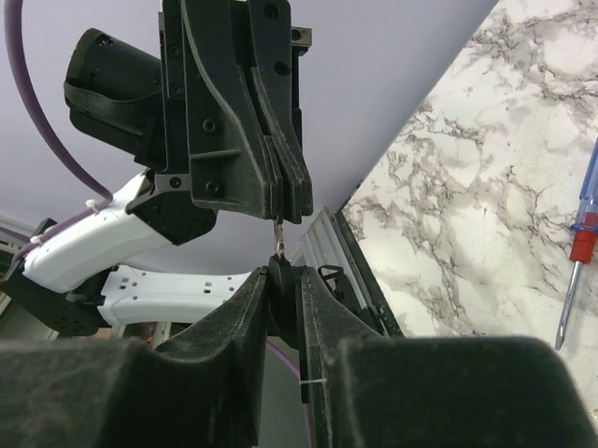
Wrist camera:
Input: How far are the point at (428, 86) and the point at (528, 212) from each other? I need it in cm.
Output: Around 36.2 centimetres.
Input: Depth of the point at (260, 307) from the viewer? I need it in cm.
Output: Somewhere near 10.8 centimetres.
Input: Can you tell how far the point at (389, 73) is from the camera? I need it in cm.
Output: About 61.9 centimetres from the camera.
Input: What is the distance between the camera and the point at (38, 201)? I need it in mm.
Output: I'd say 643 millimetres.
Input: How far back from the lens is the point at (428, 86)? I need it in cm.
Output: 63.9 centimetres or so.
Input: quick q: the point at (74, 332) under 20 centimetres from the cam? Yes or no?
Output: no
